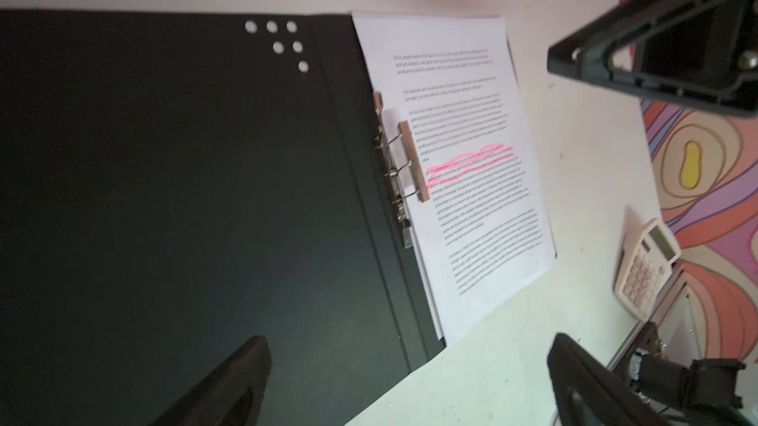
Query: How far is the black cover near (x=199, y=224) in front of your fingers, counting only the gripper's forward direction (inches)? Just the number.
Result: 3.9
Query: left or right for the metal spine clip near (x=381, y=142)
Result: left
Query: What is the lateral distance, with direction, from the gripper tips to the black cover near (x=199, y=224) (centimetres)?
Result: 13.2 to the left
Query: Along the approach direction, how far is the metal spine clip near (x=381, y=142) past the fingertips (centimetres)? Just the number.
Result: 18.9
